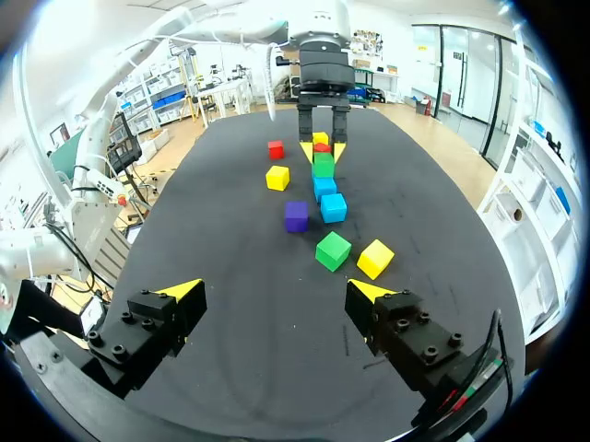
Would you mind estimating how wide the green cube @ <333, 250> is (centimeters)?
3.5 cm
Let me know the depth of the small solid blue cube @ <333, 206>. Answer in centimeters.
25.9 cm
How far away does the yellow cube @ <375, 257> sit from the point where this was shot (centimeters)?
19.6 cm
